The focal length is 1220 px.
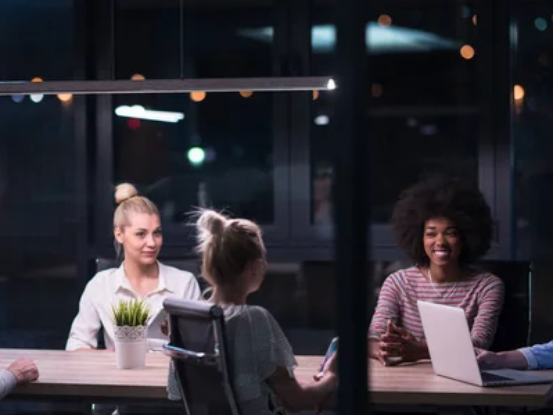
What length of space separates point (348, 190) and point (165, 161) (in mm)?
4829

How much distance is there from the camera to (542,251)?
6303 mm

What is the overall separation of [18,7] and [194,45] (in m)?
1.06

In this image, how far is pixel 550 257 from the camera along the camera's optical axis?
6.28 meters

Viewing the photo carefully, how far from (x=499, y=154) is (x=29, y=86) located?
2.59m

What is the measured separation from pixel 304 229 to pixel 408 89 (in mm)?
928

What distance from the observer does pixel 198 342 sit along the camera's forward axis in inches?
132

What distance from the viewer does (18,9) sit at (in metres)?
6.87

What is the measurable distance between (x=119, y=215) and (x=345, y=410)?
2.92 metres

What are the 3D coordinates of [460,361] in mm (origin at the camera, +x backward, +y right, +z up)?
(-3674, 558, -465)

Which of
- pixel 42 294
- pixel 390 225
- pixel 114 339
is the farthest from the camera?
pixel 42 294

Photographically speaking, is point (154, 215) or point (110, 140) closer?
point (154, 215)

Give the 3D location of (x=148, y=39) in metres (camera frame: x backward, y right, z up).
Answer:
(-6.66, -0.70, 0.91)

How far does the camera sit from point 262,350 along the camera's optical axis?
3346mm

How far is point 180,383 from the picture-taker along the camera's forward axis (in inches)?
138

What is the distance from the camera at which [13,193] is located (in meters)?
6.94

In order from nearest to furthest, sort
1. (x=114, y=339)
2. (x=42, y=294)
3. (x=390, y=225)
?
(x=114, y=339) → (x=390, y=225) → (x=42, y=294)

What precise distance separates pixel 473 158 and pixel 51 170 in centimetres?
234

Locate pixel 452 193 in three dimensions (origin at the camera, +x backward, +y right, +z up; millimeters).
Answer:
(-5403, 781, 61)

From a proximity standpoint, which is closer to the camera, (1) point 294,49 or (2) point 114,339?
(2) point 114,339

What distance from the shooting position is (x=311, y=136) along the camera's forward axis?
653 cm

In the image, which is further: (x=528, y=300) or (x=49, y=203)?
(x=49, y=203)

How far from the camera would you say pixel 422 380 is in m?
3.71
